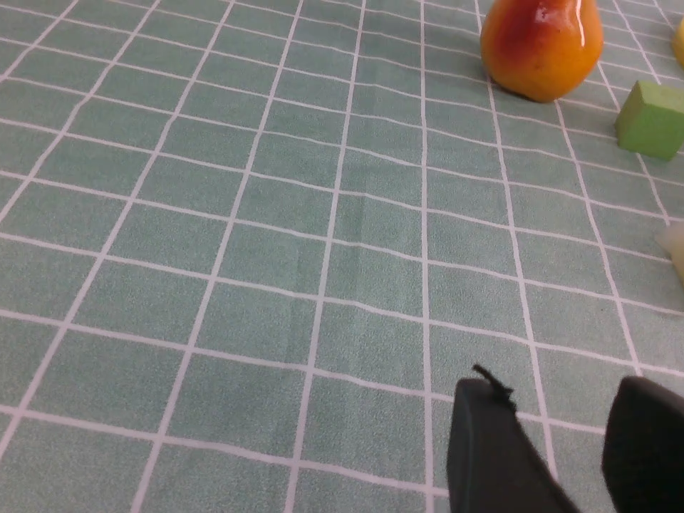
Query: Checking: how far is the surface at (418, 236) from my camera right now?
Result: 33cm.
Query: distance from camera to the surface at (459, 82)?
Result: 46cm.
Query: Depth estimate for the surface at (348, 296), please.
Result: 29cm.
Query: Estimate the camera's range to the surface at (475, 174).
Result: 38cm.
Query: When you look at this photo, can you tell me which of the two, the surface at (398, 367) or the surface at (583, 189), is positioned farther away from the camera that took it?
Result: The surface at (583, 189).
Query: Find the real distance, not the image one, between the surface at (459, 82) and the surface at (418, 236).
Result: 18cm.
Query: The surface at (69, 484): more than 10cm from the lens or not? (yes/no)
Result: Yes.
